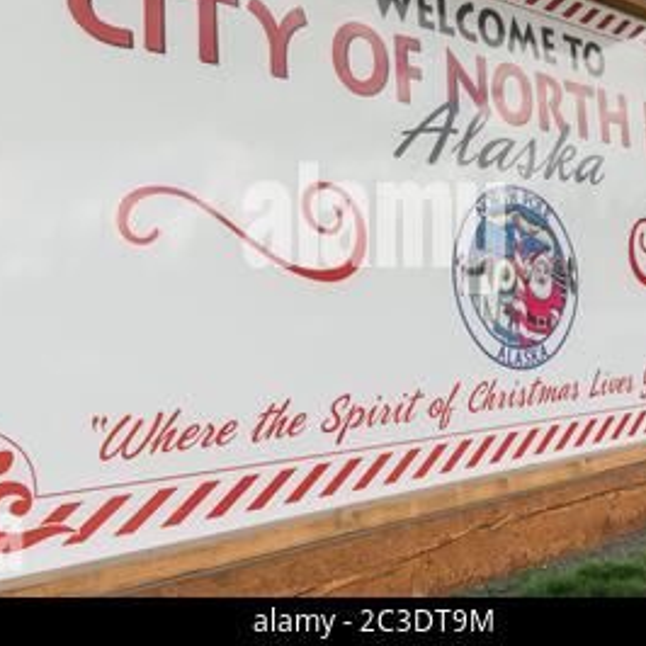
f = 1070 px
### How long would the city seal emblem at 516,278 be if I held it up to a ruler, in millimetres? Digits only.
420

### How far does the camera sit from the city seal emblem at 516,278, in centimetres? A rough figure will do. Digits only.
242

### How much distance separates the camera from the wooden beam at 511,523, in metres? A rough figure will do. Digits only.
2.28

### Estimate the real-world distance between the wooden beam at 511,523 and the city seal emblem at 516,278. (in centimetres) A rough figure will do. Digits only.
54

